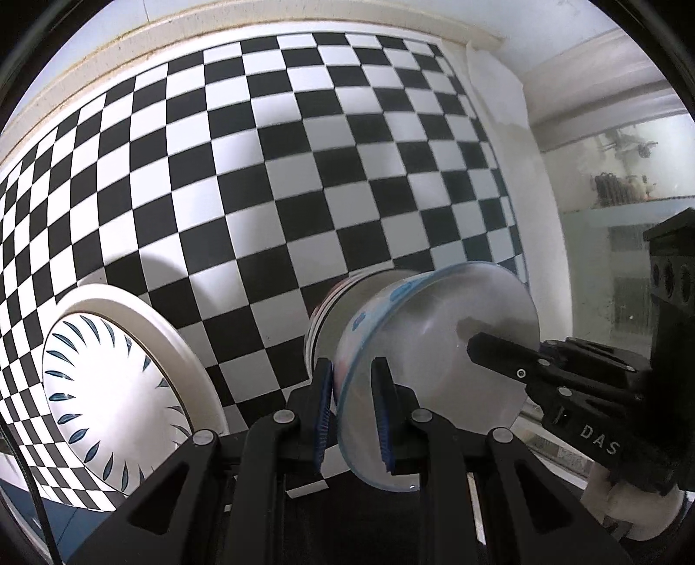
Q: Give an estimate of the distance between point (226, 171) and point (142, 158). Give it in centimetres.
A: approx. 9.5 centimetres
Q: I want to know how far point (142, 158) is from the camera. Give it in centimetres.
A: approx. 16.9 centimetres
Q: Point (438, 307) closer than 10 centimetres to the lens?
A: no
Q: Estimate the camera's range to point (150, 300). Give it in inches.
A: approx. 7.2 inches
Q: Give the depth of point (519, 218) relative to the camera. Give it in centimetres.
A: approx. 29.7 centimetres
